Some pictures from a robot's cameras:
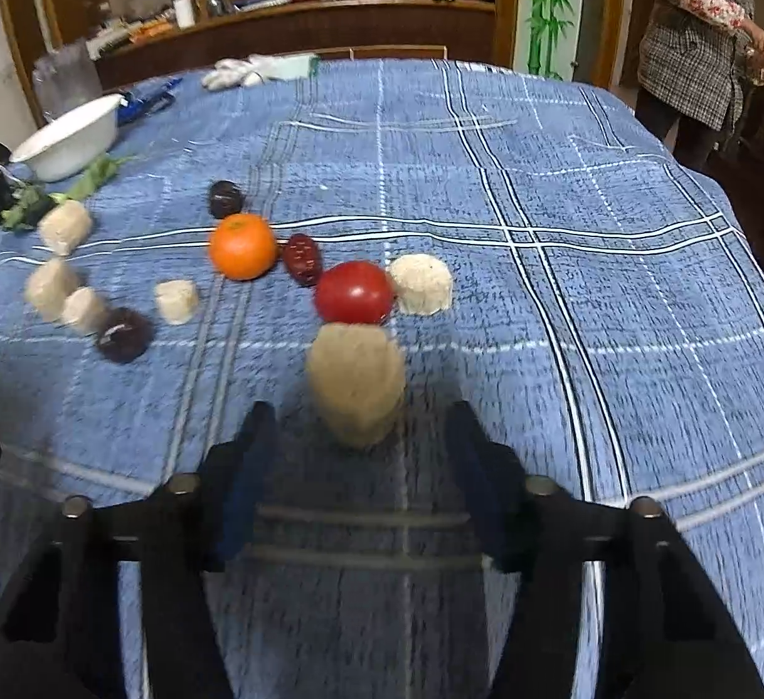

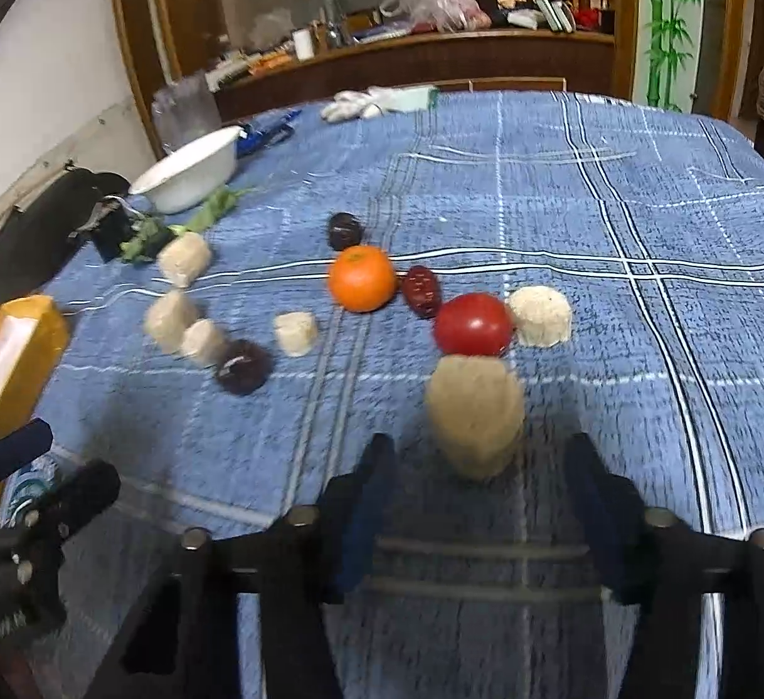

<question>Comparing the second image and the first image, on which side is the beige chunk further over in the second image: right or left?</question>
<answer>right</answer>
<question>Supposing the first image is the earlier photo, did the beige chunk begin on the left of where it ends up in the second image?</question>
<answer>yes</answer>
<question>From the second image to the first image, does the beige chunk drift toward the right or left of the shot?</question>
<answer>left</answer>
